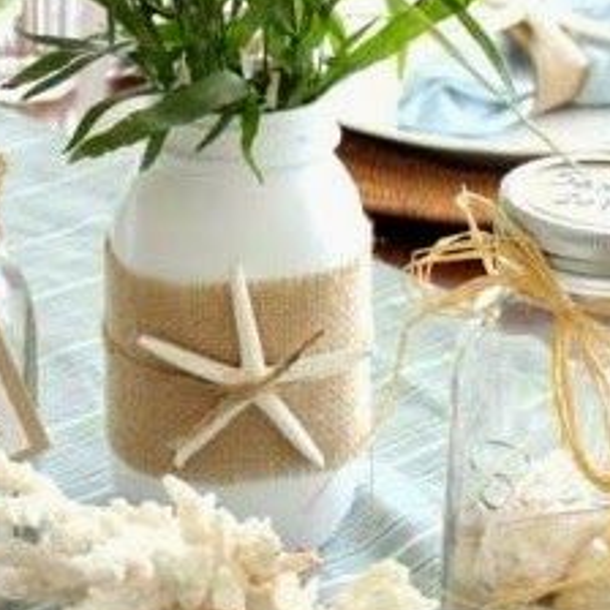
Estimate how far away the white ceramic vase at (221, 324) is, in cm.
92.6
